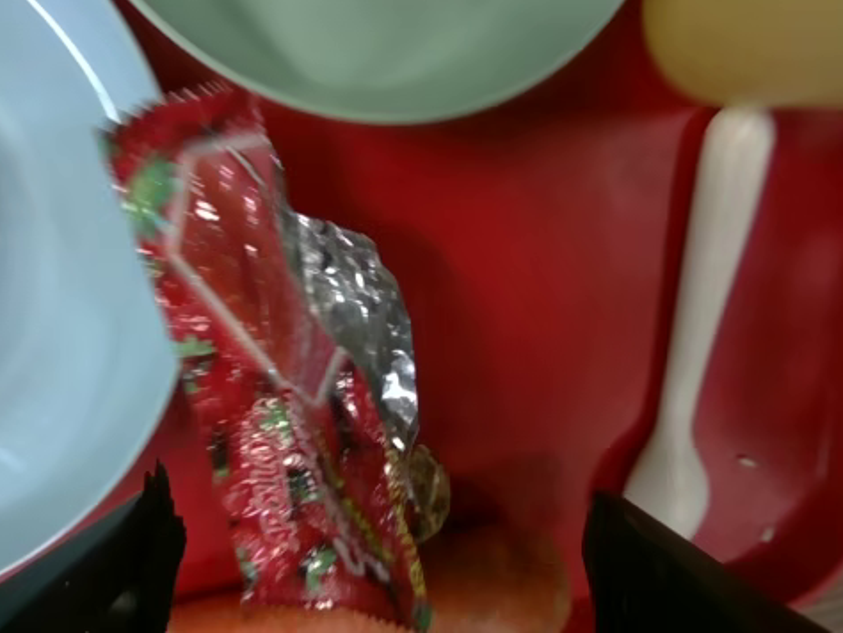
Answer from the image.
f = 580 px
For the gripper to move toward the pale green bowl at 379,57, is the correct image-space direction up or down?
Up.
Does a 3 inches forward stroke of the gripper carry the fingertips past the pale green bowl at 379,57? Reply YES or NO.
NO.
